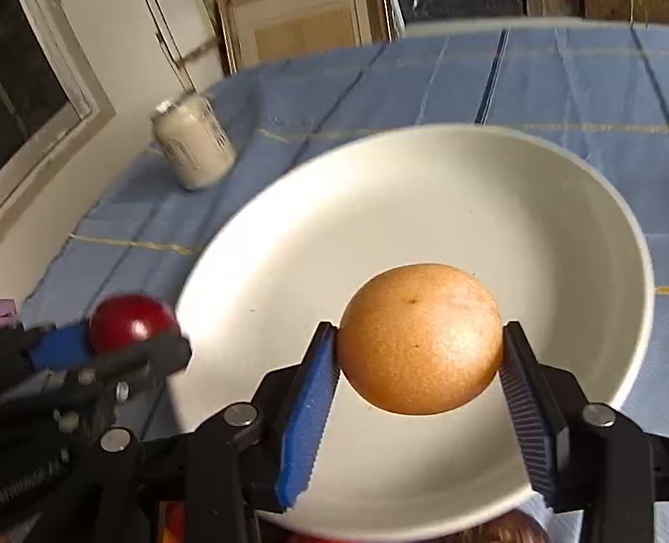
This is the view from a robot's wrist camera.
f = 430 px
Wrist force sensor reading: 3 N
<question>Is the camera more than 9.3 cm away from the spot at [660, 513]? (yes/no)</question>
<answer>Yes</answer>
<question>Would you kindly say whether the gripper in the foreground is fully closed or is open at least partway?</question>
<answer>Open at least partway</answer>
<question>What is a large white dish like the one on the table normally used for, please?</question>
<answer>Holding or serving food</answer>
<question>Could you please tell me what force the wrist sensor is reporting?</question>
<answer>The wrist force sensor is reporting 3 N.</answer>
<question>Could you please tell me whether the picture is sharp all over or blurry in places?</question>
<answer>The picture is a little soft and blurry in places, especially towards the left side and the background.</answer>
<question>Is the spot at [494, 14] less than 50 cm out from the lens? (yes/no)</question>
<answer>No</answer>
